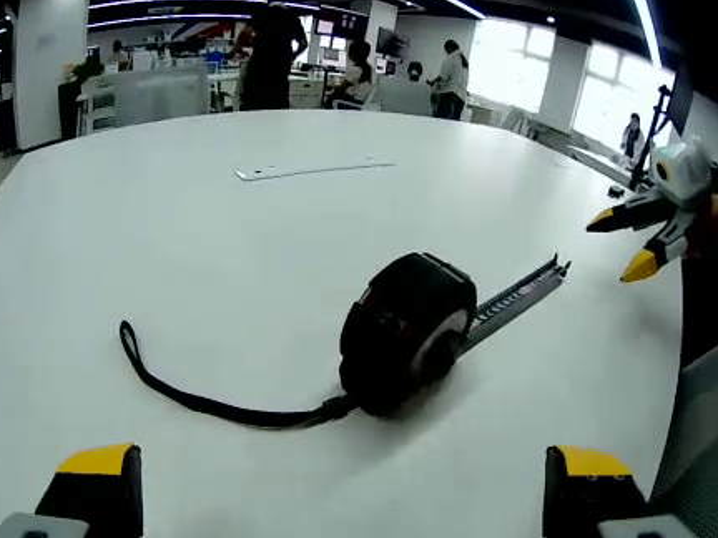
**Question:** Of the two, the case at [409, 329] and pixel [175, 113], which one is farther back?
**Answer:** pixel [175, 113]

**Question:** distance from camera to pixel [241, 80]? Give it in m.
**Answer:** approx. 2.625 metres

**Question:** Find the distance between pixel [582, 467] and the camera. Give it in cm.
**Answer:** approx. 7.8 centimetres

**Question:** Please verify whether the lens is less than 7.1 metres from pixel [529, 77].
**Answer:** yes

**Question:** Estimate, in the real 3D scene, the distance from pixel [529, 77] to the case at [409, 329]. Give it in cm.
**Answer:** approx. 650.9 centimetres

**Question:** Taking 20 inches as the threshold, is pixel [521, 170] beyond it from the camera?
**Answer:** yes

